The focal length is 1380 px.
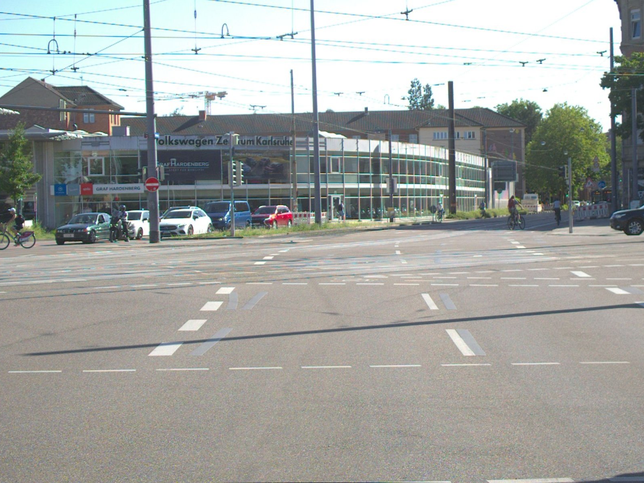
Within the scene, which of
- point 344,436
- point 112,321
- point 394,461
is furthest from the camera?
point 112,321

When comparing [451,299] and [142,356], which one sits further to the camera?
[451,299]

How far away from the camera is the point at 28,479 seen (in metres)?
7.83

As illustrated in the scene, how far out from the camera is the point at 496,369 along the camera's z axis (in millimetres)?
13486

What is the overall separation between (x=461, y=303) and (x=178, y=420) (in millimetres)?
11949

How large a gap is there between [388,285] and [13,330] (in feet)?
29.6

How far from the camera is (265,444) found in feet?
29.5

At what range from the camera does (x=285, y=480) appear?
780 centimetres

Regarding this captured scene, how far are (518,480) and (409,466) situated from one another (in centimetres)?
74

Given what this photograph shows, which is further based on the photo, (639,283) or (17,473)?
(639,283)

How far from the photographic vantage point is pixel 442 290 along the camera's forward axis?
2408 centimetres

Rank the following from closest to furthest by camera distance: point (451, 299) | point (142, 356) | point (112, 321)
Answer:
point (142, 356) < point (112, 321) < point (451, 299)

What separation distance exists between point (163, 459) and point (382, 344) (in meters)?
7.47

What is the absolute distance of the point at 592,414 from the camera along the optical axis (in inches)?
412

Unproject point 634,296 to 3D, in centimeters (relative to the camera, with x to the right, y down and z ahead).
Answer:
(517, 90, 2285)

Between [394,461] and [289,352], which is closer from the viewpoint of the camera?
[394,461]

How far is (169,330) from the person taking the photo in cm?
1766

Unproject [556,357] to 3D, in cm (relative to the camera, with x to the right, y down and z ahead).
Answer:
(249, 122, 1462)

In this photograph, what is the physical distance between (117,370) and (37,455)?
4808 millimetres

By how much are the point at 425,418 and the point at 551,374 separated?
3182 mm

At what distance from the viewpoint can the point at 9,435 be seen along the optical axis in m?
9.46

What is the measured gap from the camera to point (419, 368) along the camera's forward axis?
13.6 metres

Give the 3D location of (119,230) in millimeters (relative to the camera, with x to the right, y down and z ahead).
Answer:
(-9115, -502, 62155)
